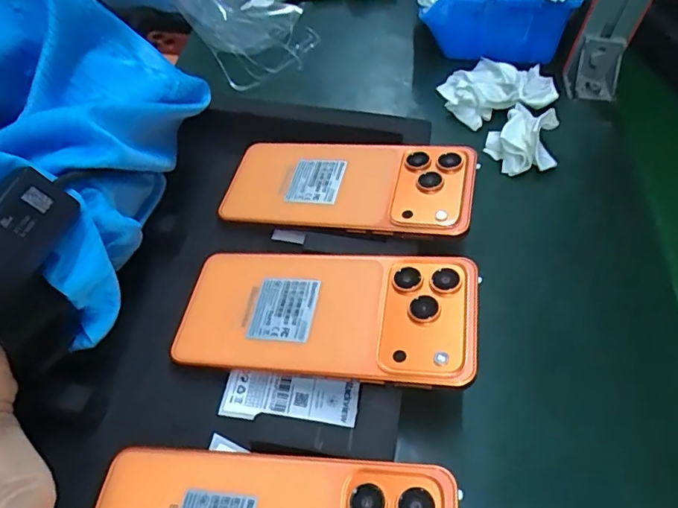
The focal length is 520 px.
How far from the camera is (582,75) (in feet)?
1.483

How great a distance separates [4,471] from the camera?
210 millimetres

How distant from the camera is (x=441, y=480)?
0.220 m

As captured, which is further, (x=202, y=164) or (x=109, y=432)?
(x=202, y=164)

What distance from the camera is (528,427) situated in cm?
28.9

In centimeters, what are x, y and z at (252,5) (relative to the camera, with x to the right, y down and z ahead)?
(-8.5, -24.4, 51.1)

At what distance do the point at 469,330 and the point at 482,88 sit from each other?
0.245m

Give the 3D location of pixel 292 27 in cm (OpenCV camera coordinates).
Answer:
(-4.3, -20.9, 48.1)

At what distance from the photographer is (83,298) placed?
0.843 ft

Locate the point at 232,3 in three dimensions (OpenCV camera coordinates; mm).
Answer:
(-102, -239, 495)

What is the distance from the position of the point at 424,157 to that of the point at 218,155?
0.482ft

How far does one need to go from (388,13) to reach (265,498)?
1.510 ft

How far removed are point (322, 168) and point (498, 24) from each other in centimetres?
22.8

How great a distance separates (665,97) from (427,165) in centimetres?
24.3

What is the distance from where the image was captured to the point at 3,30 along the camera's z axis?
0.244 metres

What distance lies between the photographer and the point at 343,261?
305 mm

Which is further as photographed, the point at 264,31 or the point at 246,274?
the point at 264,31

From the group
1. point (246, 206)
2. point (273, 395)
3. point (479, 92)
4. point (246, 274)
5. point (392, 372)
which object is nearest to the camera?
point (392, 372)

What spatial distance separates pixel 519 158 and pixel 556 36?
0.171 meters

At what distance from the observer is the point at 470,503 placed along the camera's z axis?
0.873 ft

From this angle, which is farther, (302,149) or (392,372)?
(302,149)

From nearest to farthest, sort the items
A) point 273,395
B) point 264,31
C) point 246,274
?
point 273,395 → point 246,274 → point 264,31

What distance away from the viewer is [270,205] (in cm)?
34.2
